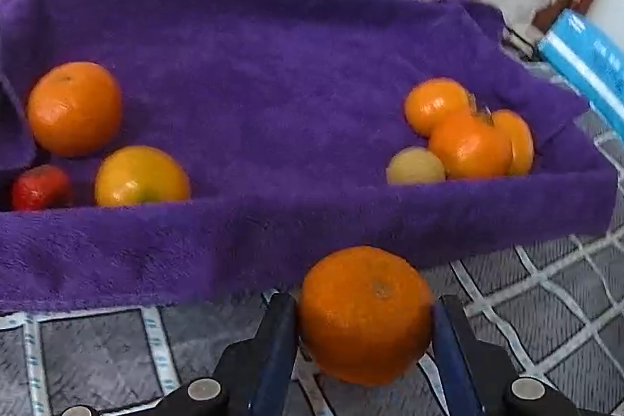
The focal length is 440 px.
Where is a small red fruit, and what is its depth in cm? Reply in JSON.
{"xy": [42, 187], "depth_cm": 11.4}
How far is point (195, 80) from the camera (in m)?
0.21
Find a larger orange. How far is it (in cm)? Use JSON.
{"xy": [365, 303], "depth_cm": 10.9}
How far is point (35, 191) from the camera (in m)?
0.11
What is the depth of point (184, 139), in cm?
18.0
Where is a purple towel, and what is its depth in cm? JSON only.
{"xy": [274, 87], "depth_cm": 23.0}
